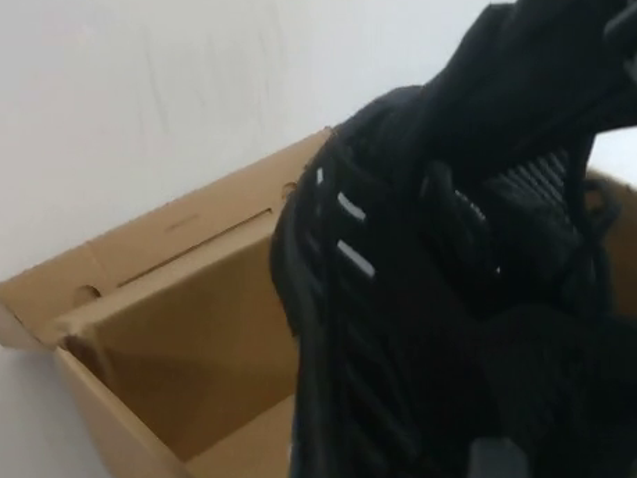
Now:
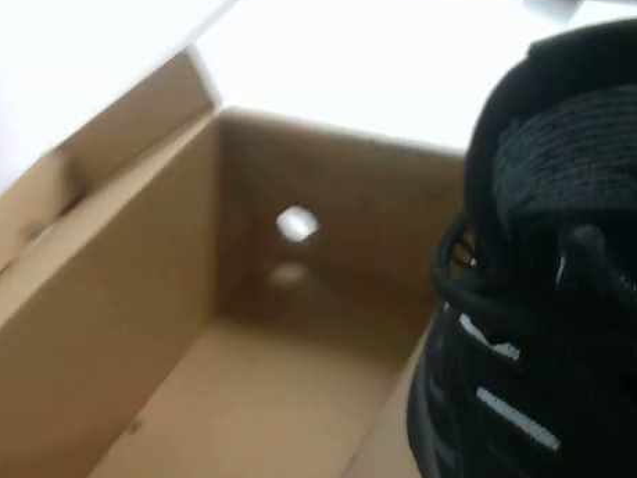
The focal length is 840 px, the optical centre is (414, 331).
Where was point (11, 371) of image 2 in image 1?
[242, 290]
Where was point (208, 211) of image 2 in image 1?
hidden
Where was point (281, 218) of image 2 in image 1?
hidden
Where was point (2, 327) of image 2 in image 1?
[248, 248]
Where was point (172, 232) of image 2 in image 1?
hidden
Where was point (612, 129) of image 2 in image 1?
moved
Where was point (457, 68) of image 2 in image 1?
out of view
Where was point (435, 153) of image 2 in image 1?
out of view
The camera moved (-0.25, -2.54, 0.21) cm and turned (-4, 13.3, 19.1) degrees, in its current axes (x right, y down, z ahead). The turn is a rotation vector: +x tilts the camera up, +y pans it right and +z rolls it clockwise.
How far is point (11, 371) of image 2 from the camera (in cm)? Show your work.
Same point in image 1: (242, 290)
Lens distortion: small
Without the rotation = (242, 290) rotated by (4, -13.3, -19.1) degrees = (13, 324)
Disparity in y = 324 - 371 = -47 px
Pixels from centre = 324 - 331 = -7 px
Depth = (focal length × move down - pixels from centre × move ahead) / disparity = (840 × (-2.54) - (-7) × 0.21) / (-47) = (-2133.6 - (-1.47)) / (-47) = -2132.13 / (-47) = 45.4 cm
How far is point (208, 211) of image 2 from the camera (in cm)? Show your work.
Same point in image 1: hidden, so can't triangulate
Estimated depth ≈ 56.2 cm
